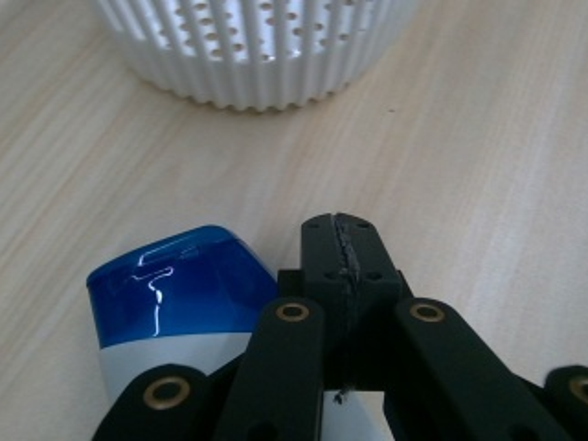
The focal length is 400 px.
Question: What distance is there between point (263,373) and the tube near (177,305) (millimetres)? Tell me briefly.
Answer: approx 50 mm

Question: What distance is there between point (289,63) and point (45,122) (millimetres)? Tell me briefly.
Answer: approx 97 mm

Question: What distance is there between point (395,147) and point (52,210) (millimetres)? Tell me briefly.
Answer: approx 124 mm

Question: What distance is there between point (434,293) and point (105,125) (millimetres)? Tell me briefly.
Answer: approx 132 mm

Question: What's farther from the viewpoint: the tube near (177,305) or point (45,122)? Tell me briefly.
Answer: Point (45,122) sits farther back.

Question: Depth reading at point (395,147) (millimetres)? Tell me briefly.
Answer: 148 mm.

